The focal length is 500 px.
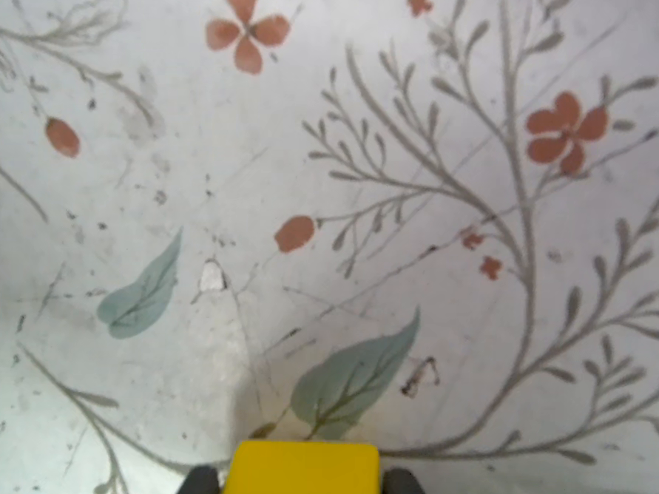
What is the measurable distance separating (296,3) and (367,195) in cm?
3.5

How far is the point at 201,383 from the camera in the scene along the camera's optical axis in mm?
105

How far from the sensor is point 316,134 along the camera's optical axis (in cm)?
9.1

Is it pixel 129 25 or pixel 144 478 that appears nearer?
pixel 129 25

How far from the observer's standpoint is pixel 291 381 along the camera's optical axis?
103 mm

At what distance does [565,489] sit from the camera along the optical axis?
0.337 feet

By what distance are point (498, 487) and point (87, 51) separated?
0.373 ft

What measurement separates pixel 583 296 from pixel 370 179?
4.3cm

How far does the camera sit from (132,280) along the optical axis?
0.101m

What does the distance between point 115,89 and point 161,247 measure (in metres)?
0.030

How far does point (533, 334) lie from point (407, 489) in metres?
0.035

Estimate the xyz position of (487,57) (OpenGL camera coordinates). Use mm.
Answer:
(27, 31, -86)

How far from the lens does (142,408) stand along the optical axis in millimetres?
108

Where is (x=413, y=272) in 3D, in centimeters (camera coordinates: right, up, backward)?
(1.6, -0.4, -9.6)

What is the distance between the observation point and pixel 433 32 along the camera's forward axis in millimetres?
85

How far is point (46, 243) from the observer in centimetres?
10.1

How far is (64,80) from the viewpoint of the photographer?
9.3 cm

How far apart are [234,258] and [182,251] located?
1.1 cm

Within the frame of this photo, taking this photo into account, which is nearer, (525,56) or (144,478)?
(525,56)

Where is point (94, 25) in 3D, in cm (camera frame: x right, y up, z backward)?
(-4.5, 3.9, -9.0)
